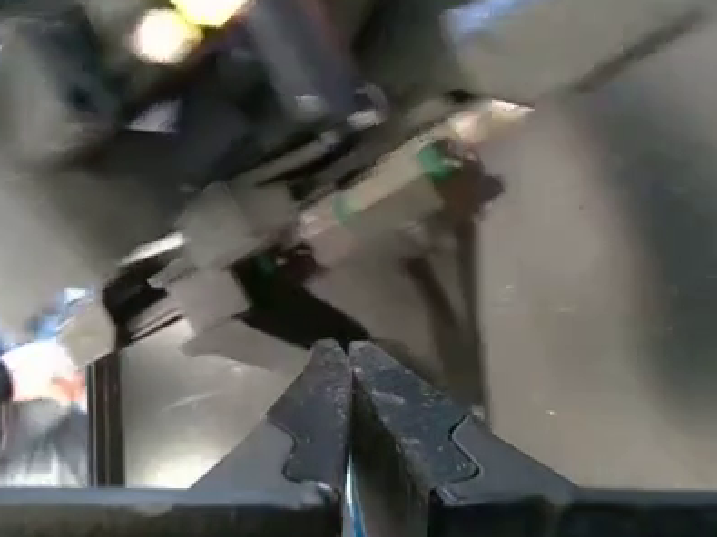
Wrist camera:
proximity winner the point at column 318, row 425 vs the point at column 503, row 314 ... the point at column 318, row 425
depth reading for the point at column 13, row 149 ... 89 millimetres
estimated depth of the point at column 559, row 360 ... 258 millimetres
measured depth of the point at column 258, row 416 ... 405 millimetres
distance camera to the point at column 516, row 86 ... 100 millimetres
estimated depth of the point at column 75, row 49 ... 86 millimetres
